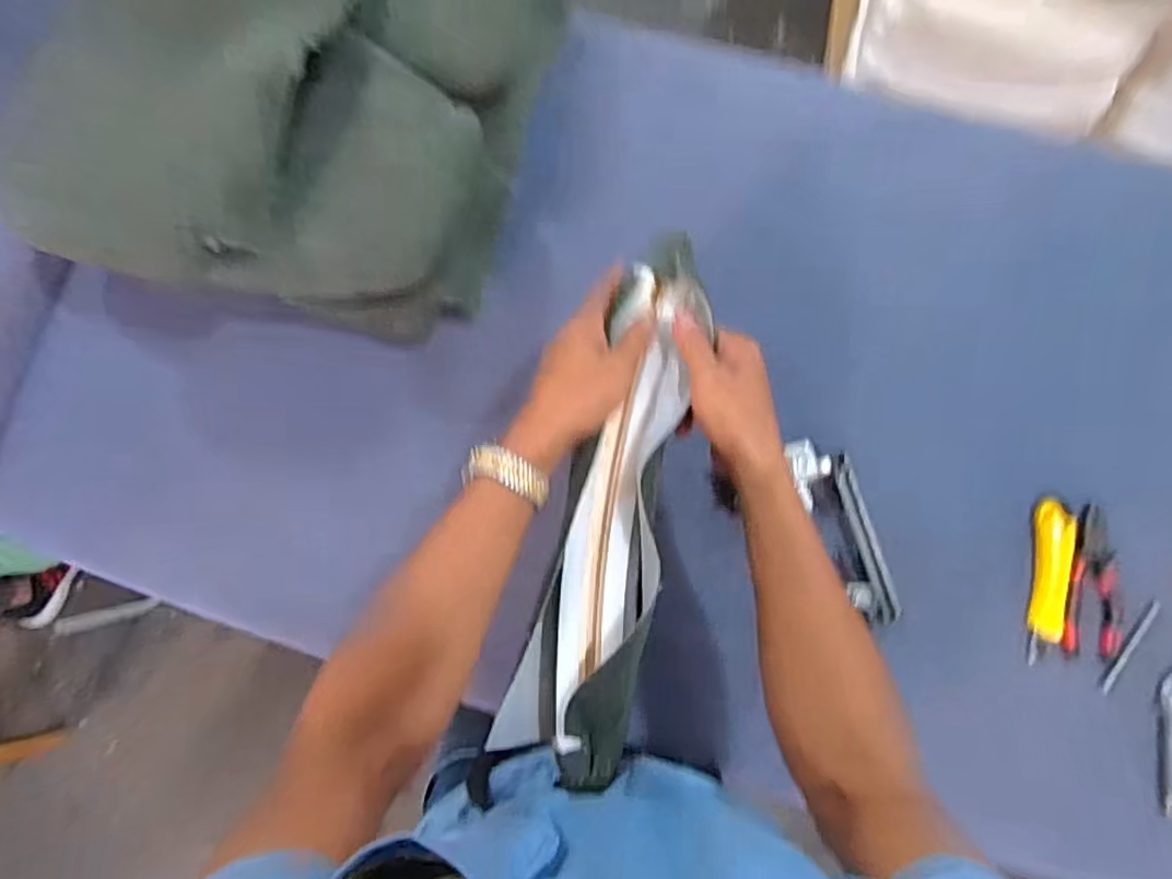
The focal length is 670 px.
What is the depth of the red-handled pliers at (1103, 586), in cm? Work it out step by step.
Edges: (1093, 504), (1075, 656)
True span across the line of sight ≈ 14.9 cm
Apparent span = sqrt((1093 - 1075)^2 + (656 - 504)^2) = 153 px
Depth = focal length * true span / apparent span = 670 * 14.9 / 153 = 65.2 cm
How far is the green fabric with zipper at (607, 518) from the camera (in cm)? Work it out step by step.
Edges: (691, 242), (542, 748)
True span across the line of sight ≈ 38.5 cm
Apparent span = sqrt((691 - 542)^2 + (748 - 242)^2) = 527 px
Depth = focal length * true span / apparent span = 670 * 38.5 / 527 = 48.9 cm
